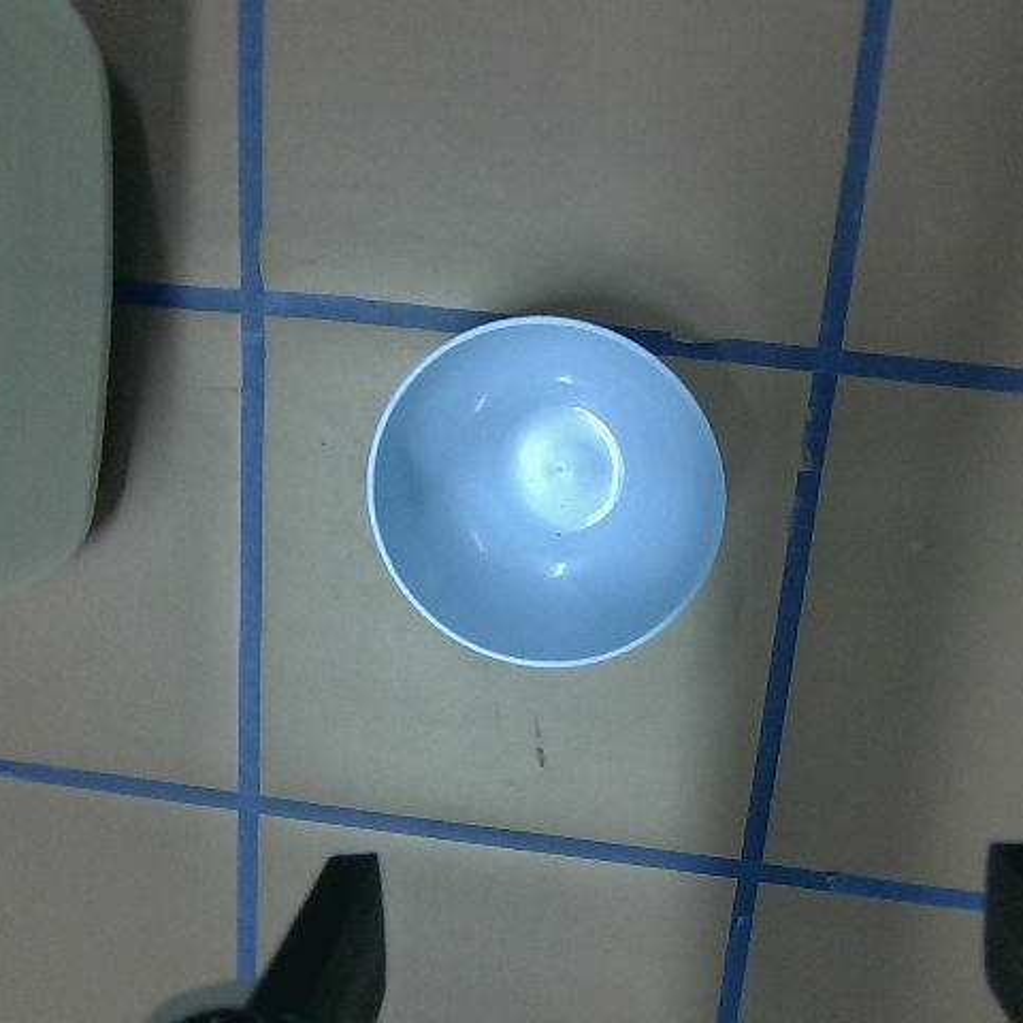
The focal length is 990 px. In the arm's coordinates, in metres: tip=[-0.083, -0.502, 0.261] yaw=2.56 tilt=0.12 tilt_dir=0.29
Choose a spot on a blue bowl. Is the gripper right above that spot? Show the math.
Blue bowl: at (548, 491)
Spot straight below the gripper: (680, 542)
Offset right in the image ≈ -0.056 m
Offset up in the image ≈ 0.015 m
Image right, in the arm's axes = (cos(yaw), sin(yaw)) = (cos(2.56), sin(2.56)) = (-0.836, 0.549)
Image up, in the arm's axes = (-sin(yaw), cos(yaw)) = (-0.549, -0.836)
Move = offset right × image right + offset up × image up = -0.056 × (-0.836, 0.549) + 0.015 × (-0.549, -0.836) = (0.039, -0.043) m
Goal = tip + move = (-0.083, -0.502) + (0.039, -0.043) = (-0.044, -0.545) m
Distance to move = √(0.039² + (-0.043)²) = 0.058 m
Lined up (within 0.02 m)? 0.058 ≥ 0.02, so no
